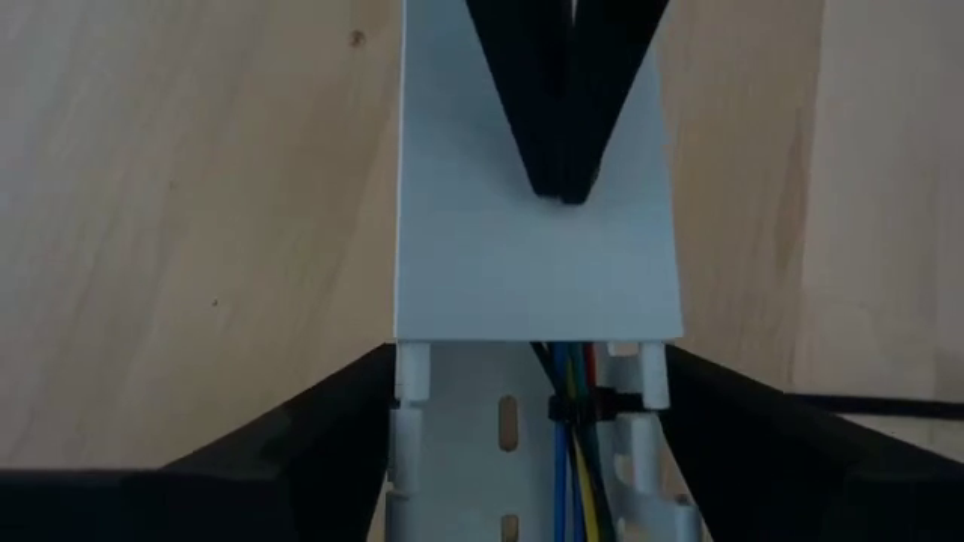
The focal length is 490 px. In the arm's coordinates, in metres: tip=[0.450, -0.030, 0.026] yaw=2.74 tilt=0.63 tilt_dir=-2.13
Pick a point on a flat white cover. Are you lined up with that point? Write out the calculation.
Flat white cover: pixel (535, 256)
Where the gripper would land if it went straight down: (531, 361)
Gap right in the image ≈ -0.006 m
Gap up in the image ≈ 0.014 m
Image right, in the arm's axes = (cos(yaw), sin(yaw)) = (cos(2.74), sin(2.74)) = (-0.920, 0.391)
Image up, in the arm's axes = (-sin(yaw), cos(yaw)) = (-0.391, -0.920)
Move = gap right · image right + gap up · image up = -0.006 · (-0.920, 0.391) + 0.014 · (-0.391, -0.920) = (0.000, -0.015) m
Target = tip + move = (0.450, -0.030) + (0.000, -0.015) = (0.450, -0.045) m
Length of the move = √(0.000² + (-0.015)²) = 0.015 m
Lined up (within 0.02 m)? 0.015 < 0.02, so yes
